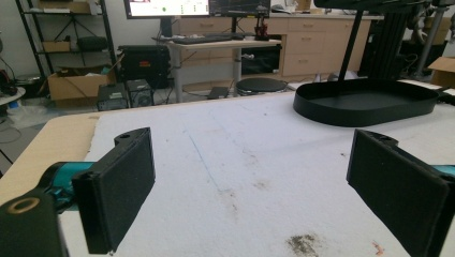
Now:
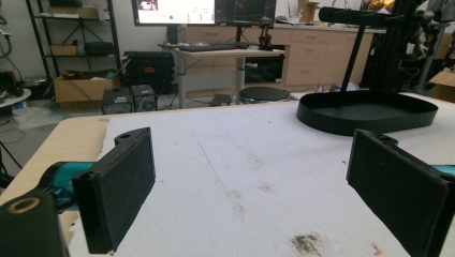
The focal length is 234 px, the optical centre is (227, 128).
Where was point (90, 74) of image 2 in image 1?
[85, 70]
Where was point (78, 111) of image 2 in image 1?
[74, 109]
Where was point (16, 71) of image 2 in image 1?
[9, 69]
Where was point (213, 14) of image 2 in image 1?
[207, 4]
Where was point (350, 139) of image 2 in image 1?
[349, 132]
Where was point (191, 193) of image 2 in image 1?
[182, 193]
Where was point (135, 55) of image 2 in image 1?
[130, 49]
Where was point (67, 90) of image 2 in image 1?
[61, 87]
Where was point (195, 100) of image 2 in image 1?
[192, 93]
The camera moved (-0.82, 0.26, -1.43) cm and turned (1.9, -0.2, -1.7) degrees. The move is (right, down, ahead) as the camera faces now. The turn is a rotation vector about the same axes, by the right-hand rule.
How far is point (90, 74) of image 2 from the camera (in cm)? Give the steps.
Match in image 1: (85, 70)
Lens distortion: small
Without the rotation = (85, 70) rotated by (-1.9, 0.2, 1.7) degrees = (89, 74)
Disparity in x = 89 − 90 = -1 px, too small to triangulate
Estimated depth ≈ 242.8 cm
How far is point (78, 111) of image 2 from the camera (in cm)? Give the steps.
Match in image 1: (74, 109)
Lens distortion: small
Without the rotation = (74, 109) rotated by (-1.9, 0.2, 1.7) degrees = (76, 112)
Disparity in x = 76 − 78 = -2 px, too small to triangulate
Estimated depth ≈ 220.2 cm
